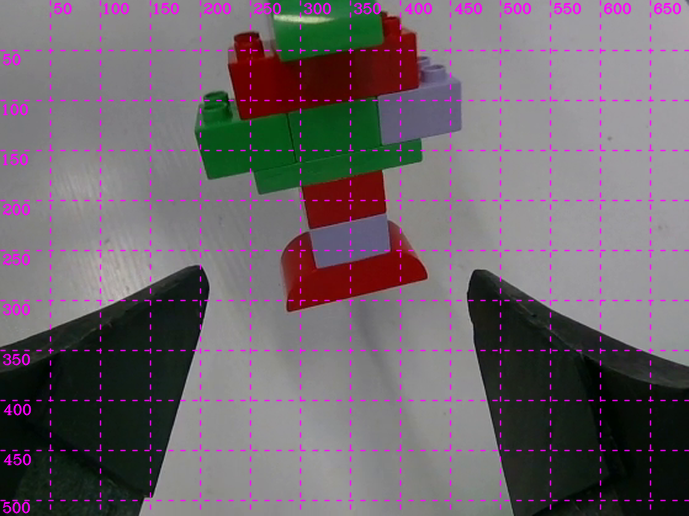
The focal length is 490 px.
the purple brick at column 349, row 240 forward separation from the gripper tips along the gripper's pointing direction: 0.03 metres.
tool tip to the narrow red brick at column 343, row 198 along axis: 0.04 metres.
